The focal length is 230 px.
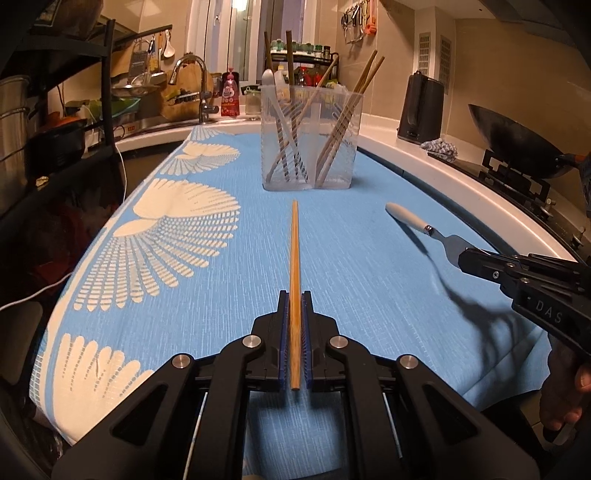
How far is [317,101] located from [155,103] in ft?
3.929

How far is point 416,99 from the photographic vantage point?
526mm

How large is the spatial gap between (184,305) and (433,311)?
19.3cm

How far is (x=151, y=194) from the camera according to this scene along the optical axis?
283 millimetres

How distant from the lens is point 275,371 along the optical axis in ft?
0.225

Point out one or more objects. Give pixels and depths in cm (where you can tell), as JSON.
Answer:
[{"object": "clear utensil holder", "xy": [309, 140]}, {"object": "wooden chopstick", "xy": [294, 254]}, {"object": "blue cloth", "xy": [369, 266], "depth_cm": 19.6}]

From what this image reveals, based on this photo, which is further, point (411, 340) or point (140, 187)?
point (140, 187)

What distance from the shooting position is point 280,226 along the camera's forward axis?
248 mm

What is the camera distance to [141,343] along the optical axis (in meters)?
0.114

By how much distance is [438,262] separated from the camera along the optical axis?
8.14 inches

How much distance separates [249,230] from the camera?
237 millimetres

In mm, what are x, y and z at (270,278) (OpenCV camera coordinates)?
(-20, 31, 181)

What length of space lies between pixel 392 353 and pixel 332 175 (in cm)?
27.9

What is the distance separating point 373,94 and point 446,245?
0.929 meters

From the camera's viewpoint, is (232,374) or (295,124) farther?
(295,124)

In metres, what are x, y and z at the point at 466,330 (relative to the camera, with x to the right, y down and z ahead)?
(0.137, 0.073, 0.134)

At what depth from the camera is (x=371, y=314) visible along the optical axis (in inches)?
5.94

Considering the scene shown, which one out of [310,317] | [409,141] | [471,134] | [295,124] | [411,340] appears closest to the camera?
[310,317]
